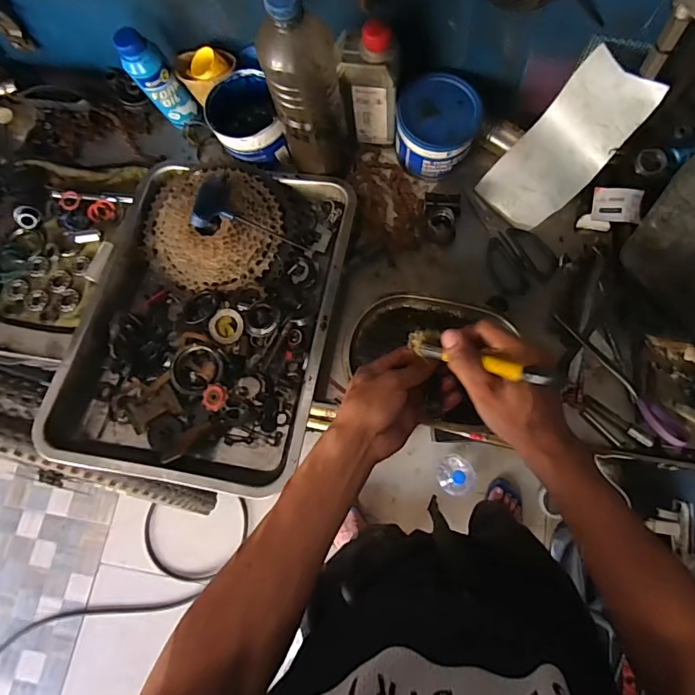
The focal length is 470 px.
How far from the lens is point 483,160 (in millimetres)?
630

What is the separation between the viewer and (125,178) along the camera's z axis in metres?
0.68

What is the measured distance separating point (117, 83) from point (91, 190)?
0.16 m

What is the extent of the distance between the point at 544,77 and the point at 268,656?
65.9cm

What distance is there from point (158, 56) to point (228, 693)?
2.139ft

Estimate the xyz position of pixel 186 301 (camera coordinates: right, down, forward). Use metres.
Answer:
(-0.200, -0.061, 0.613)

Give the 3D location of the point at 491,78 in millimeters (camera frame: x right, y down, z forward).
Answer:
(183, -341, 563)

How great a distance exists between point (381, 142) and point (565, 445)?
0.46 metres

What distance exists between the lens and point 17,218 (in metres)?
0.67

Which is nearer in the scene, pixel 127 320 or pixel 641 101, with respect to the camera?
pixel 641 101

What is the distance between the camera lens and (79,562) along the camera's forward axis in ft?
4.68

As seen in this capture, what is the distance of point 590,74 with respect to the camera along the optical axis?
0.50 metres

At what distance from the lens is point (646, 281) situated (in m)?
0.48

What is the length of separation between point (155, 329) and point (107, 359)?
0.06 m

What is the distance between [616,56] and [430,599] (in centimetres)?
57.8

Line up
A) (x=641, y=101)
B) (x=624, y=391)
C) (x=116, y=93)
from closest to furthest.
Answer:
(x=641, y=101), (x=624, y=391), (x=116, y=93)

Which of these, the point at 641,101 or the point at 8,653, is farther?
the point at 8,653

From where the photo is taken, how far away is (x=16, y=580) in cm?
144.2

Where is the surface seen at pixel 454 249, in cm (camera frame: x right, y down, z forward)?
(14.6, -13.4, 62.3)

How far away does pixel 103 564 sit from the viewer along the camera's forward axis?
4.714ft

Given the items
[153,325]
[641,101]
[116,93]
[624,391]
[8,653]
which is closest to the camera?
[641,101]

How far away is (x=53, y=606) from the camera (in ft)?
4.65

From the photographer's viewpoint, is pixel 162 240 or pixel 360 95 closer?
pixel 360 95
